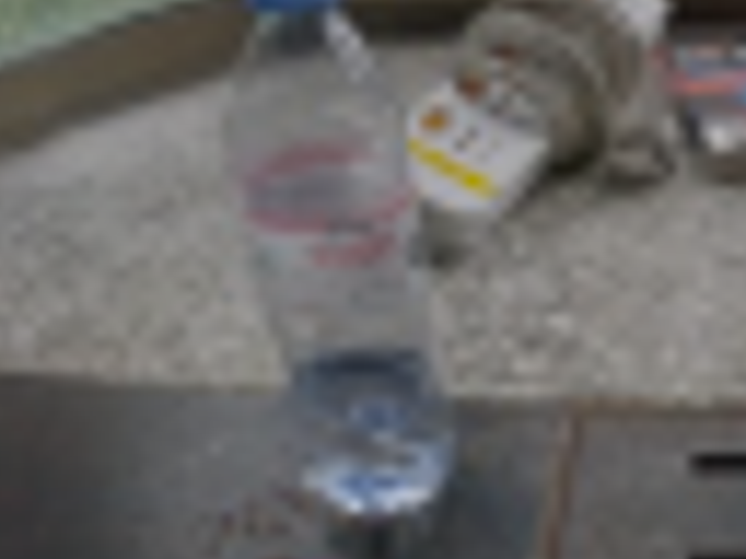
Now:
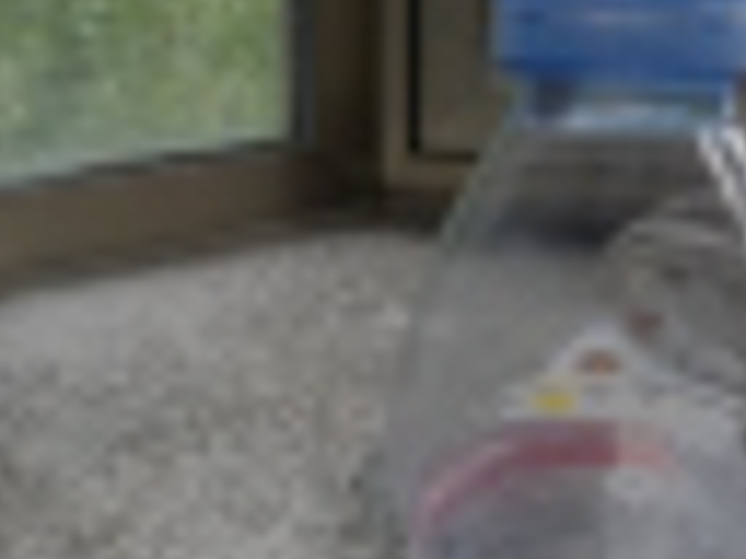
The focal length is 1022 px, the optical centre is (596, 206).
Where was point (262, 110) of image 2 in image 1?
out of view
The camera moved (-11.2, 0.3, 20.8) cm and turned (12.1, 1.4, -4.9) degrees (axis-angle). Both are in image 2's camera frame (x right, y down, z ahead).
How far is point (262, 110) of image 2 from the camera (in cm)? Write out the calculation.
In image 1: out of view, so can't triangulate
Estimated depth ≈ 88.4 cm
